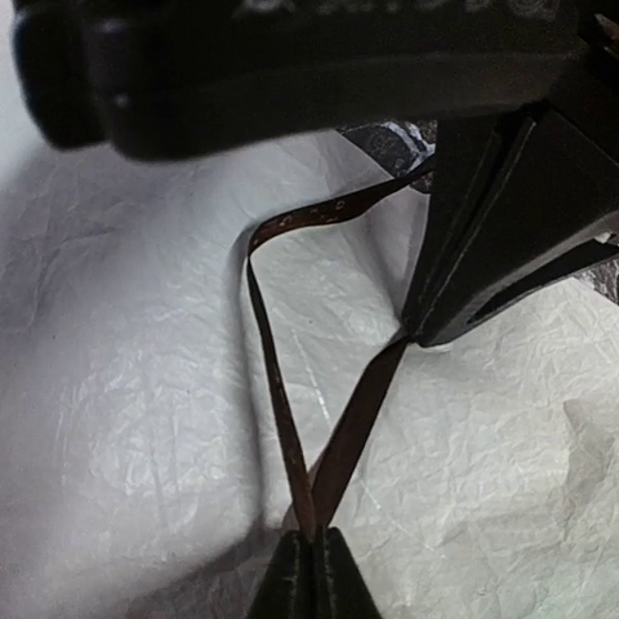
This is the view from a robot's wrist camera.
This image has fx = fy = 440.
Prompt: Along the gripper's pointing direction, how far is the fingertip plane from the paper near (90, 471) in meters?
Response: 0.01 m

Prompt: Project the fingertip-to-brown ribbon near (317, 499) vector onto the approach axis: how long is it in meters?
Response: 0.01 m

Prompt: Give me the in-plane correction for aiming the gripper at the paper near (90, 471).
[1] 0.05 m to the left; 0.01 m up
[2] 0.05 m to the right; 0.01 m up
Response: [1]

